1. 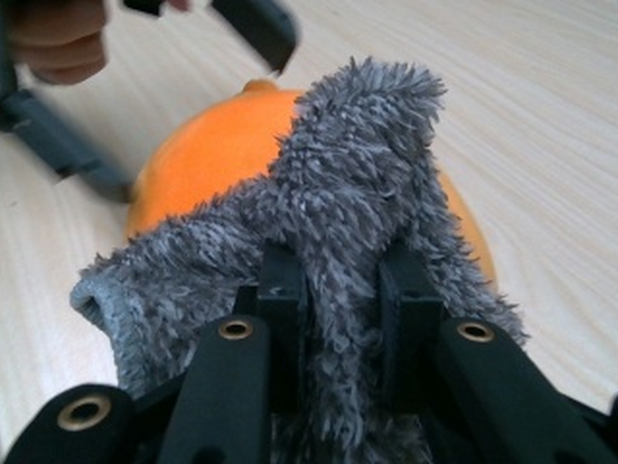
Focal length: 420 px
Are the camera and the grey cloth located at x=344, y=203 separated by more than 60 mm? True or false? true
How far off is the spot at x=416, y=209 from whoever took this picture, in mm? 91 mm
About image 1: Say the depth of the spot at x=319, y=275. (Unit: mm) 81 mm
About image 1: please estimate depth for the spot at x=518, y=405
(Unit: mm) 53 mm
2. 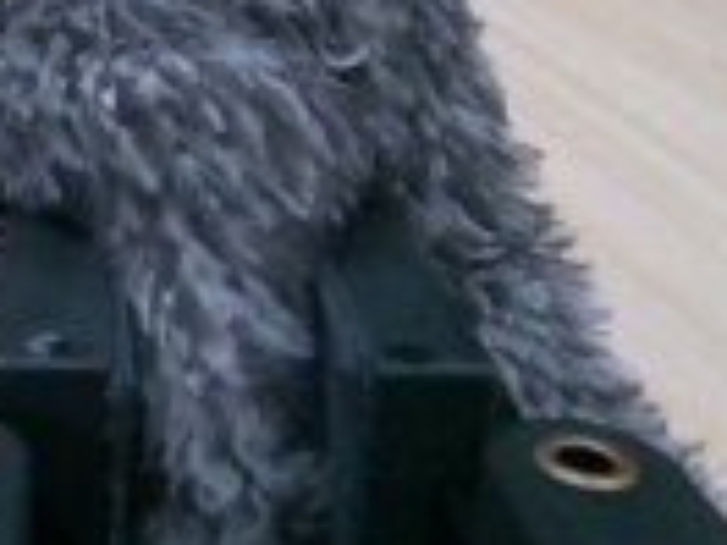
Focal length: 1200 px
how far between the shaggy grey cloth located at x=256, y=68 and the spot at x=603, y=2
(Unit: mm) 377 mm
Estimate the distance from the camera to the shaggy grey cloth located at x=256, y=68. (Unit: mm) 85 mm
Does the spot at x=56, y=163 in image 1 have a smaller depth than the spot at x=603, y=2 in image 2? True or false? true
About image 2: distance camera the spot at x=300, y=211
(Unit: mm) 86 mm
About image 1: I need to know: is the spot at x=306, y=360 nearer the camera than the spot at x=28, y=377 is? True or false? true
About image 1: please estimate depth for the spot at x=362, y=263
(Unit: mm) 82 mm
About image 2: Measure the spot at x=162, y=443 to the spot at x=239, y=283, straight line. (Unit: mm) 12 mm
